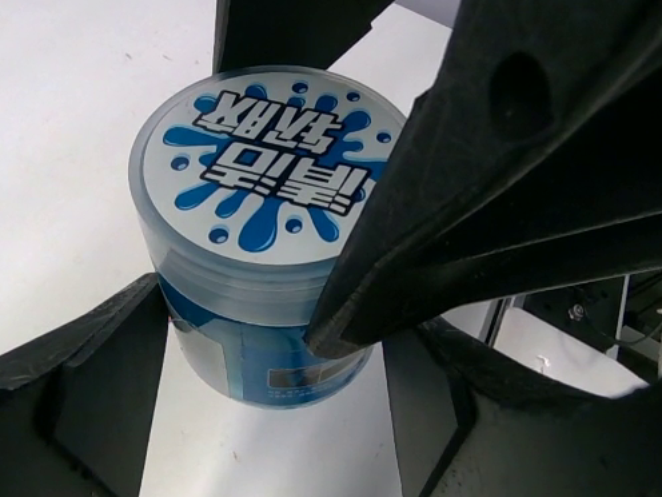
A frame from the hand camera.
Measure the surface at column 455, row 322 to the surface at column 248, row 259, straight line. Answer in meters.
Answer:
About 0.330 m.
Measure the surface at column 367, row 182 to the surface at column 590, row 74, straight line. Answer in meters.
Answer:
About 0.068 m.
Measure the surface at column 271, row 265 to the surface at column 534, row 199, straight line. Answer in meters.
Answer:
About 0.046 m.
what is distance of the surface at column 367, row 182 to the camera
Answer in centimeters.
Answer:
It's about 11.0 cm away.
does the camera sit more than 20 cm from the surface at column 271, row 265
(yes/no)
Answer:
No.
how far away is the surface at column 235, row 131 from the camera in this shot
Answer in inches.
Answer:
I'd estimate 4.6 in.
